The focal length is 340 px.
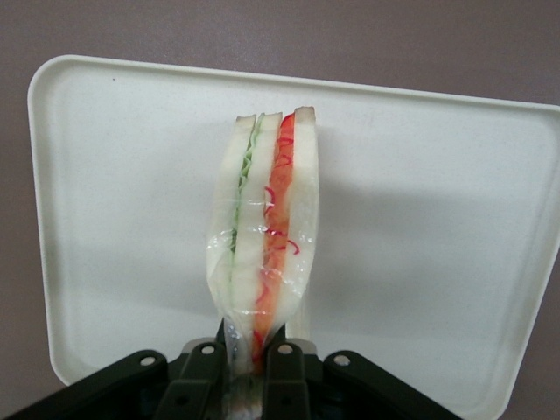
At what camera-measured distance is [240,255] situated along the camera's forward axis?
0.457 ft

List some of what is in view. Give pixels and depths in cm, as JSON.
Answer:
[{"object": "sandwich", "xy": [267, 241], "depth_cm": 14.0}, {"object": "tray", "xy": [429, 220], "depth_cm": 25.1}]

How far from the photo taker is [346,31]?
8.75 inches

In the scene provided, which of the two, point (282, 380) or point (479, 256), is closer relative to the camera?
point (282, 380)

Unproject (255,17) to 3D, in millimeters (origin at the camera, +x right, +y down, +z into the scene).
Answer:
(-18, -130, 221)

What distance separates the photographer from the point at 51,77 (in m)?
0.231

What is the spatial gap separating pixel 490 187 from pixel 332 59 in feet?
0.475

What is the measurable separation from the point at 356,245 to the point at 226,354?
16.0 centimetres

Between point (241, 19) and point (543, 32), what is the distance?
196mm

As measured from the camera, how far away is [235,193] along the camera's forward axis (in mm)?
154

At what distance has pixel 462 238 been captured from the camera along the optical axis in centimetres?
25.4

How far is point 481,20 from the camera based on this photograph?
21.8 centimetres

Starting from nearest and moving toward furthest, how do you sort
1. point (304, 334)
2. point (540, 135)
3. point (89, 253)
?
point (304, 334), point (540, 135), point (89, 253)

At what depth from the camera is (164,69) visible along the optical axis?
227 mm

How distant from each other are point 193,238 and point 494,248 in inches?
8.99

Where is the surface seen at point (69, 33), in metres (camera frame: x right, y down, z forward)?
(-0.143, -0.122, 0.227)

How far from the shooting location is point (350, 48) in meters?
0.225

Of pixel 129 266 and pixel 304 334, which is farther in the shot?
pixel 129 266
